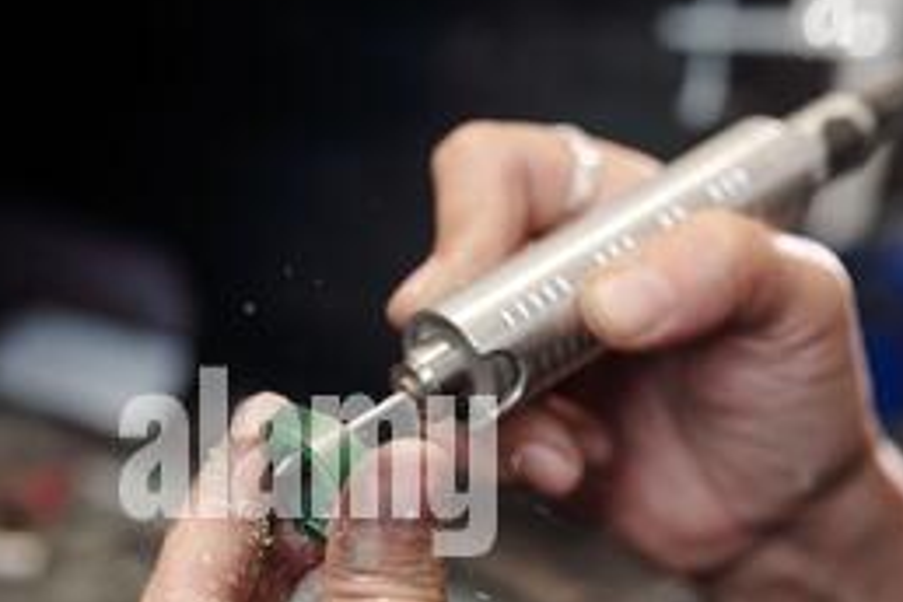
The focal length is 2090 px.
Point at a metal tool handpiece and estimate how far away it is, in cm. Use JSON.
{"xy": [547, 274], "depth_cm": 47.2}
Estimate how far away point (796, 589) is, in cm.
62.4
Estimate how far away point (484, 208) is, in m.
0.542
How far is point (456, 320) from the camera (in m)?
0.449
